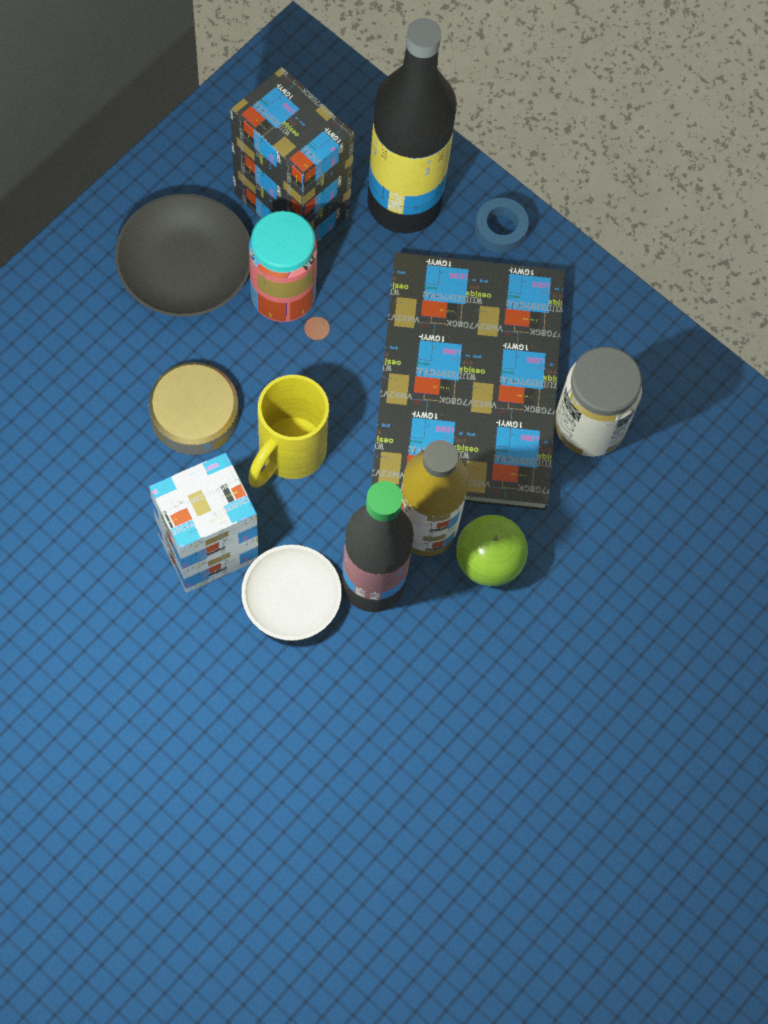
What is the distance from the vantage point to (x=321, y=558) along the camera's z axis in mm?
1855

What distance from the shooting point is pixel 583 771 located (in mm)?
1826

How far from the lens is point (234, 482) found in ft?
5.790

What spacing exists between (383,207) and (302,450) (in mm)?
286

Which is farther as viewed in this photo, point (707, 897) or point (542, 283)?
point (542, 283)

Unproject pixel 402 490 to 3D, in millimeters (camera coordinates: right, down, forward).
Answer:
(17, -19, 1794)

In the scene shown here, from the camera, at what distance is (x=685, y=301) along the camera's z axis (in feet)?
9.745

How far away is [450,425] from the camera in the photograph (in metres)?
1.917

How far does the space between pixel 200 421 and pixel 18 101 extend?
0.482 meters

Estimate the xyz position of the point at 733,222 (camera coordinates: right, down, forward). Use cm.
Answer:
(53.1, -44.0, 301.9)

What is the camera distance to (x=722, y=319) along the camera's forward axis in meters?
2.963

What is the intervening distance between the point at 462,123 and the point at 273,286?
4.097ft

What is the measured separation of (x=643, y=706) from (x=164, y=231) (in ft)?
2.185

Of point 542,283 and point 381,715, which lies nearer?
point 381,715

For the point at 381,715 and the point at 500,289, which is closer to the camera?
the point at 381,715

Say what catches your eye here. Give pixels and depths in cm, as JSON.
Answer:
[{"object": "jar", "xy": [598, 401], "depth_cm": 182.8}]

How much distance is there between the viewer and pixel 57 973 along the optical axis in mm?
1743

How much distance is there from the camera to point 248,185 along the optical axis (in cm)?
196.3
